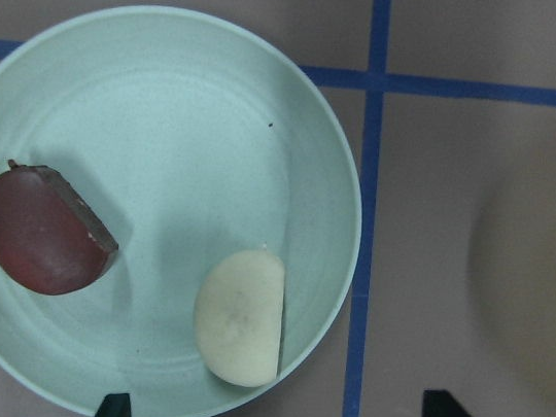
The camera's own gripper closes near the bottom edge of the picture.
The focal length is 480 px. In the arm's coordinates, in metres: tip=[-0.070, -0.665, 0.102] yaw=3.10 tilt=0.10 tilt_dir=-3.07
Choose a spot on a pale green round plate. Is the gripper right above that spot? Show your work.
Pale green round plate: pixel (162, 76)
Spot straight below the gripper: (251, 346)
Offset right in the picture ≈ -0.039 m
Offset up in the picture ≈ 0.128 m
Picture right, in the arm's axes = (cos(yaw), sin(yaw)) = (cos(3.10), sin(3.10)) = (-0.999, 0.042)
Picture up, in the arm's axes = (-sin(yaw), cos(yaw)) = (-0.042, -0.999)
Move = offset right × picture right + offset up × picture up = -0.039 × (-0.999, 0.042) + 0.128 × (-0.042, -0.999) = (0.034, -0.130) m
New position = tip + move = (-0.070, -0.665) + (0.034, -0.130) = (-0.036, -0.795) m
Distance to move = √(0.034² + (-0.130)²) = 0.134 m
Lined up (within 0.02 m)? 0.134 ≥ 0.02, so no
